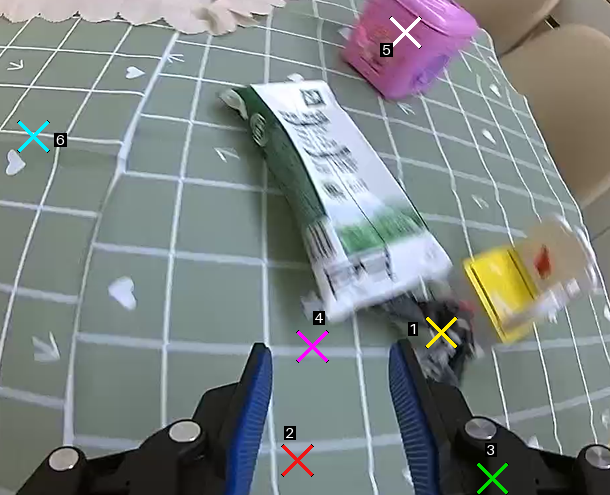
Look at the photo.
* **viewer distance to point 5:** 27.5 cm
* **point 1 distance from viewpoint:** 20.0 cm
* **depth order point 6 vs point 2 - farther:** point 6
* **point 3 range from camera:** 5.7 cm
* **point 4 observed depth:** 20.2 cm
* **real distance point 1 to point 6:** 26.3 cm
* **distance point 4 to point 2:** 5.8 cm
